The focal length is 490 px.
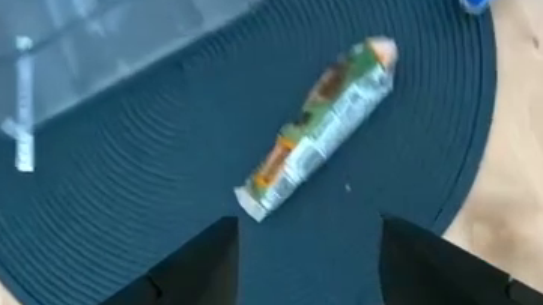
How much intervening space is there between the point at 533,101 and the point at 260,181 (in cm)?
16.9

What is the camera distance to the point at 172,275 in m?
0.075

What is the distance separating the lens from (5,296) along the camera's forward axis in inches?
12.28

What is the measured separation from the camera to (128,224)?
12.19 inches

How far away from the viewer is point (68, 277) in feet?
1.010

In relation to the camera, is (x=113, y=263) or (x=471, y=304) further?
(x=113, y=263)

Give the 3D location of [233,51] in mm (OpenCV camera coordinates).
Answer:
(-25, -67, 323)

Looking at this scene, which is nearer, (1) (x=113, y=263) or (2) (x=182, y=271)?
(2) (x=182, y=271)

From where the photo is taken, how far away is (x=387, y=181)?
0.295 metres

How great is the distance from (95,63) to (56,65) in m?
0.030

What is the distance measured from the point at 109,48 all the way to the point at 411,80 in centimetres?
20.4

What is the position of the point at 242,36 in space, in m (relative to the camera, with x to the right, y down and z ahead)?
(-0.020, -0.077, 0.324)

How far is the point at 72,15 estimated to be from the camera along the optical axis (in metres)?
0.345

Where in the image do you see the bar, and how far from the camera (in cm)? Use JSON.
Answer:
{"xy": [319, 129], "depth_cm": 27.8}

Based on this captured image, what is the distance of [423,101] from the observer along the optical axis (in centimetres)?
30.2

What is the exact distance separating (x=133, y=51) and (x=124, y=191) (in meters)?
0.097

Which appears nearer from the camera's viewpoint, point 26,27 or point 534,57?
point 534,57

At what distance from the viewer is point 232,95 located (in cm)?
31.7
